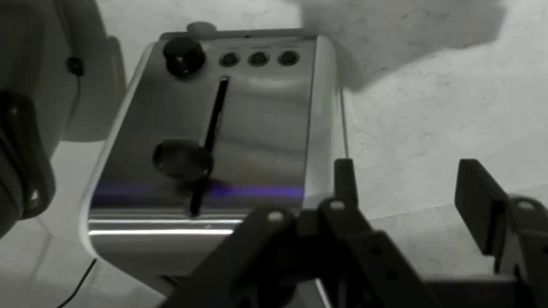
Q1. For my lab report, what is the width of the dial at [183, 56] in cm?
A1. 2.8

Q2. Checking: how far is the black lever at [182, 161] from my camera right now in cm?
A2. 22.0

